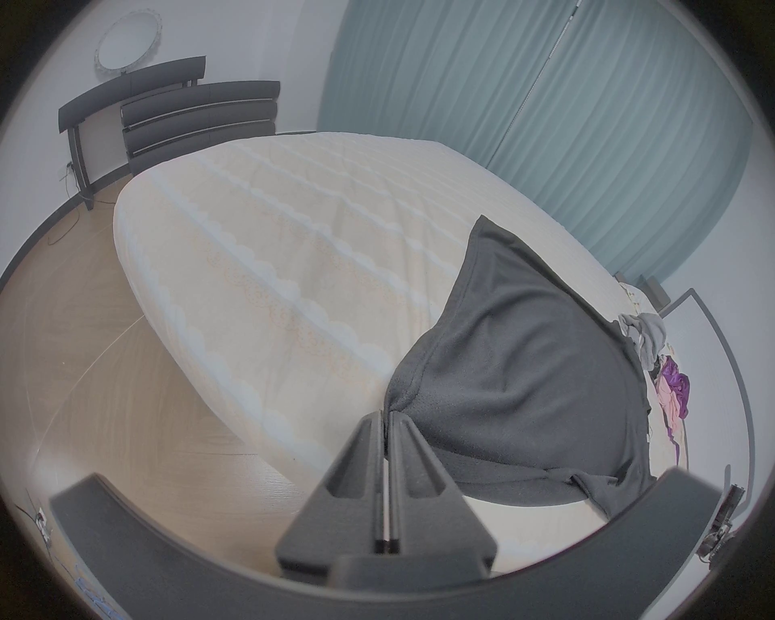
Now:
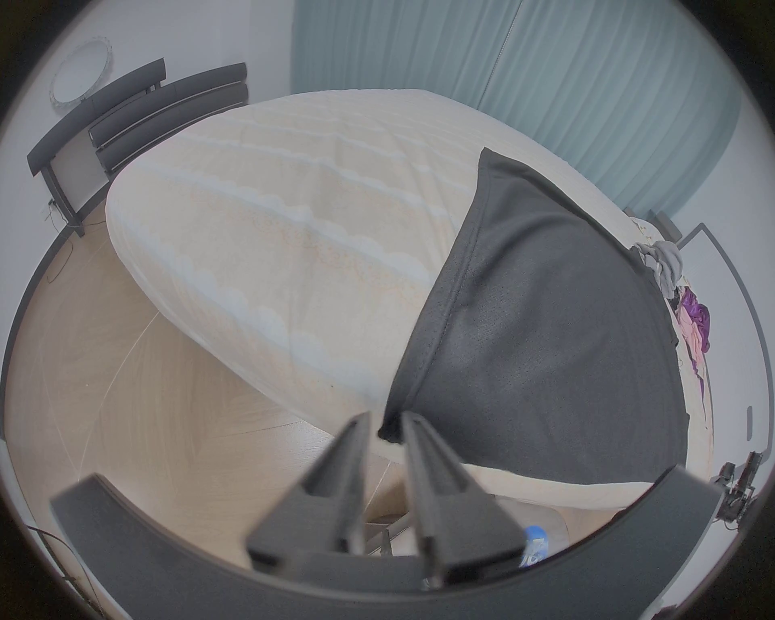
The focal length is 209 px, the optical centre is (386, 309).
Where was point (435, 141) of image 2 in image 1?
[435, 211]
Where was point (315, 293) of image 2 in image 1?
[290, 377]
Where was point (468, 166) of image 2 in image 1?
[459, 240]
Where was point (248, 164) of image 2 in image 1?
[251, 216]
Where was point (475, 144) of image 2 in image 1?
[472, 213]
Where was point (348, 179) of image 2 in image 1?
[341, 254]
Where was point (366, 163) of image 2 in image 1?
[361, 235]
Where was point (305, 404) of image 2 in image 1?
[271, 462]
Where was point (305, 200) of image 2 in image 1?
[295, 274]
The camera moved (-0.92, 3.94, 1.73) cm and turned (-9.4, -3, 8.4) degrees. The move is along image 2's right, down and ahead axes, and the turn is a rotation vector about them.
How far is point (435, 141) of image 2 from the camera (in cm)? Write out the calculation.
Same point in image 1: (435, 211)
Lens distortion: too large to triangulate
Estimated depth ~ 27.1 cm
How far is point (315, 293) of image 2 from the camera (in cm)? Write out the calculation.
Same point in image 1: (290, 377)
Lens distortion: too large to triangulate
Estimated depth ~ 11.4 cm
